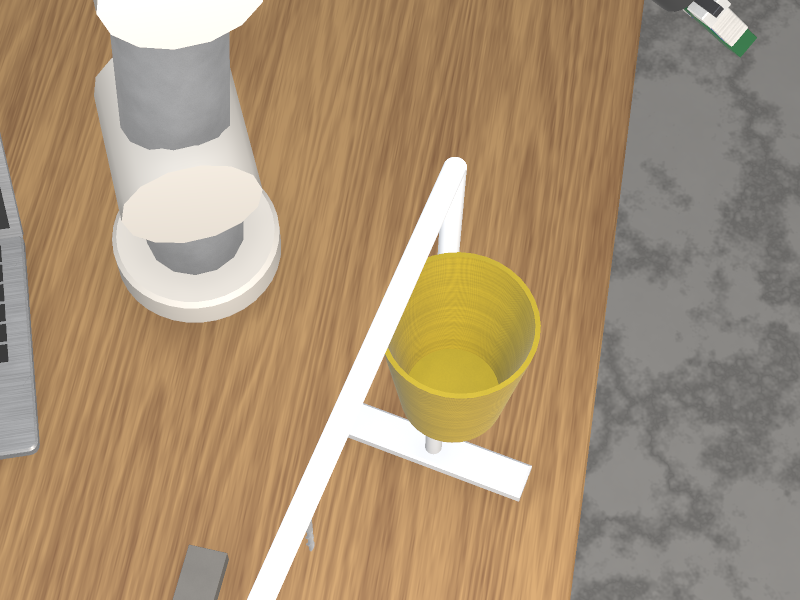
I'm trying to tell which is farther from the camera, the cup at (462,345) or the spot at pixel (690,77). The spot at pixel (690,77)
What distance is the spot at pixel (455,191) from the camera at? 0.93 m
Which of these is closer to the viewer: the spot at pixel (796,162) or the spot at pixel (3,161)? The spot at pixel (3,161)
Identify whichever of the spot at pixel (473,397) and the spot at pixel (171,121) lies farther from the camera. The spot at pixel (171,121)
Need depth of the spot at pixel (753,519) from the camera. 2.28 m
